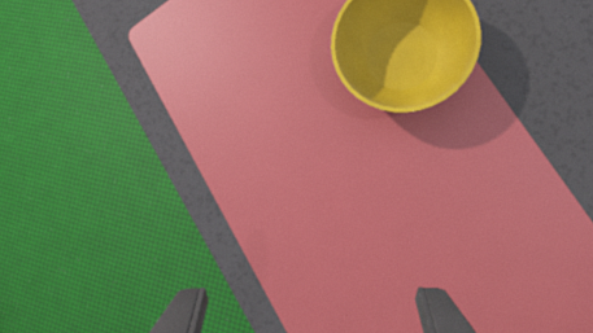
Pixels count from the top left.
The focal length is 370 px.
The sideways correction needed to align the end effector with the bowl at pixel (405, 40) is 87 mm right.
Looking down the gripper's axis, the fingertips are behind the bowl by 252 mm.
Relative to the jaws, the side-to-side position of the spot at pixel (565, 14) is 214 mm right.
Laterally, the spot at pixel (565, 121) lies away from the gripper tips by 212 mm right.
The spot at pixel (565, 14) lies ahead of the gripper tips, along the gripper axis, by 244 mm.
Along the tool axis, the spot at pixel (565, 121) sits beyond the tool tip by 187 mm.
